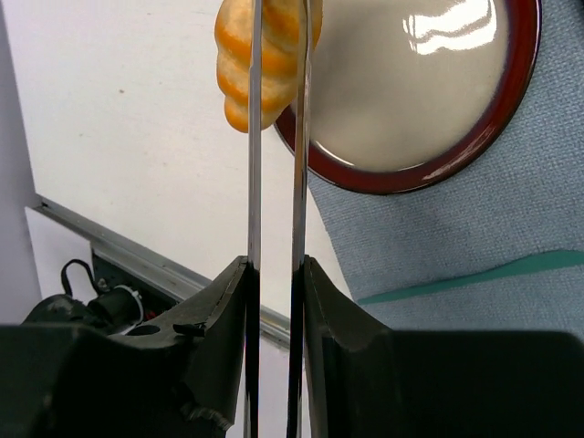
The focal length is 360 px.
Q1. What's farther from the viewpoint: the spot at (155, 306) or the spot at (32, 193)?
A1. the spot at (32, 193)

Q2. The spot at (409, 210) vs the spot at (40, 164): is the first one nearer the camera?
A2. yes

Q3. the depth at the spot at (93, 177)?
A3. ~52.3 cm

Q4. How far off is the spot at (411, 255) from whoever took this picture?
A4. ~31.1 cm

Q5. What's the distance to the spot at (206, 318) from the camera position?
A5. ~8.3 cm

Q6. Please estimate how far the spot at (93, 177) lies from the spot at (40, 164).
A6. ~14.8 cm

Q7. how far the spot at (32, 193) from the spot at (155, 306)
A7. ~35.8 cm

